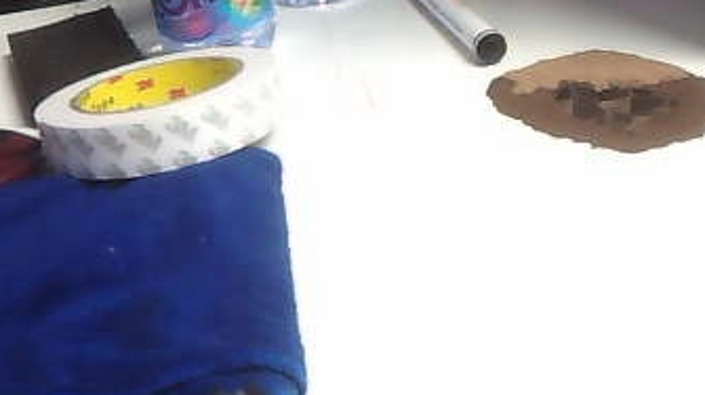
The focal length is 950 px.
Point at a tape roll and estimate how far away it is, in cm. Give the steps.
Location: (165, 112)
Edge pixels: (43, 143), (274, 86)
Size in pixels = sqrt((274 - 43)^2 + (143 - 86)^2) = 238 px
Physical size: about 11.0 cm
Distance from the camera = focal length * physical size / size in pixels = 950 * 11.0 / 238 = 43.9 cm
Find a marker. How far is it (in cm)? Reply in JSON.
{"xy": [482, 43], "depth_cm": 48.7}
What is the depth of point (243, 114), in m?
0.42
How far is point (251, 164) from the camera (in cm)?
41.2
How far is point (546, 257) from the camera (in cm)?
35.7
